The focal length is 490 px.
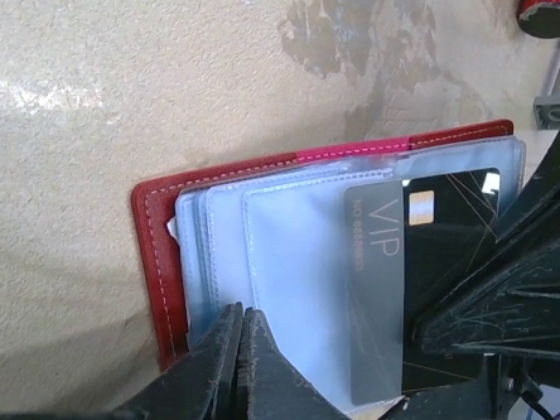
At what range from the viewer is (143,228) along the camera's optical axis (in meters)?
0.134

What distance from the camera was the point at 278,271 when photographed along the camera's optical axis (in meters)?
0.153

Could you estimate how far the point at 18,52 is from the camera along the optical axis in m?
0.109

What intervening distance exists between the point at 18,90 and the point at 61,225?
3.2 cm

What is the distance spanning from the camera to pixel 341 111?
20.5 cm

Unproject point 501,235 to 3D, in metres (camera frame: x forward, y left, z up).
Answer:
(0.173, -0.077, -0.009)

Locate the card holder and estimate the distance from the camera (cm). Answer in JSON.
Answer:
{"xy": [158, 271], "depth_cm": 13.9}

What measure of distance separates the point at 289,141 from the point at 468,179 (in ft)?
0.209

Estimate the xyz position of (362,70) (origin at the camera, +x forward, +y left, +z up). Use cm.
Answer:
(21.4, -3.5, 6.0)

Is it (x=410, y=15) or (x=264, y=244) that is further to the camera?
(x=410, y=15)

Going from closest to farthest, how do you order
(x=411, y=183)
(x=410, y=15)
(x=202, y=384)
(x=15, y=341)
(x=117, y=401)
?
(x=202, y=384)
(x=15, y=341)
(x=117, y=401)
(x=411, y=183)
(x=410, y=15)

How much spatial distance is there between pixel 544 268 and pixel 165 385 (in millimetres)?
136

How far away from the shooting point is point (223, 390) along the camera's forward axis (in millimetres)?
84

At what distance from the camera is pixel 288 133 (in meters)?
0.181

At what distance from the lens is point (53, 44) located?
0.376ft

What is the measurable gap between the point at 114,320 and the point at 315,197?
0.228 ft

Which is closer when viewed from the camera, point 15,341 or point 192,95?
point 15,341

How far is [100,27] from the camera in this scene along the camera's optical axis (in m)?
0.123
